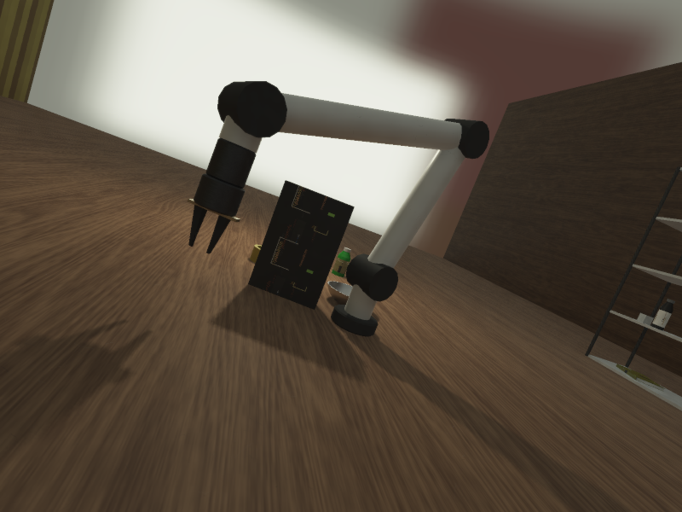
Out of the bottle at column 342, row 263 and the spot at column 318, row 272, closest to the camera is the spot at column 318, row 272.
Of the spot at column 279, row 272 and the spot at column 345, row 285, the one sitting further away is the spot at column 345, row 285.
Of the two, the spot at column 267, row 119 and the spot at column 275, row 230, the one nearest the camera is the spot at column 267, row 119.
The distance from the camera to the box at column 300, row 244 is 105.3cm.
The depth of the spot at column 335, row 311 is 103.1cm.
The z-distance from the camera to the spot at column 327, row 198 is 103.5cm.
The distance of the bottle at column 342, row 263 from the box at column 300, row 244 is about 60.6cm.
